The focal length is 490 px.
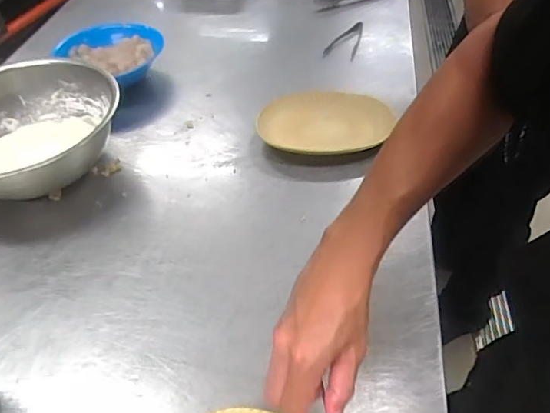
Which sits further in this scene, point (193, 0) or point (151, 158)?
point (193, 0)

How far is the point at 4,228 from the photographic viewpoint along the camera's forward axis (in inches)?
28.61

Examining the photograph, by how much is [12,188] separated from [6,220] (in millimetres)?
71

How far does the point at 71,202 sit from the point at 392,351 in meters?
0.525

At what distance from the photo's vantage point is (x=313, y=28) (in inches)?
44.01

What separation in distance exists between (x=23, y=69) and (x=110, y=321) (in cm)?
48.9

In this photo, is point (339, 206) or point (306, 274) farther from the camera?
point (339, 206)

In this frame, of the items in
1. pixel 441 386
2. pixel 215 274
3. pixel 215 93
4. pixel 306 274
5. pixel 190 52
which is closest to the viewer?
pixel 306 274

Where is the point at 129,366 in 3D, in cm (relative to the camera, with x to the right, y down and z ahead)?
(-16.5, 18.2, 56.8)

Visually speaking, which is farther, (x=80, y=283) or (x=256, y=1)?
(x=256, y=1)

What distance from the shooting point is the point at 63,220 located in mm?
749

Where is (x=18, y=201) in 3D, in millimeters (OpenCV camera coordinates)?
(-386, -7, 753)

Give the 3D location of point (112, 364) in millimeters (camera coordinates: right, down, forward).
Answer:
(-186, 181, 571)

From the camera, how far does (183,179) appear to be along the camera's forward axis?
796mm

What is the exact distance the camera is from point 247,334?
0.593m

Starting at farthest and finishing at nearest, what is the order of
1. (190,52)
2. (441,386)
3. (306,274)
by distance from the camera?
(190,52) → (441,386) → (306,274)

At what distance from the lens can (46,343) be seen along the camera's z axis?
594 millimetres

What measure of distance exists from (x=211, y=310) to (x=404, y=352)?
0.237 meters

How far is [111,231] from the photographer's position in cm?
72.8

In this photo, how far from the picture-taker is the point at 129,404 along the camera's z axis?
1.789 ft

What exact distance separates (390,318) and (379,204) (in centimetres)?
21.8

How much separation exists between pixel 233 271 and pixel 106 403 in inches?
8.54

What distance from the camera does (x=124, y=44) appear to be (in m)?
0.996
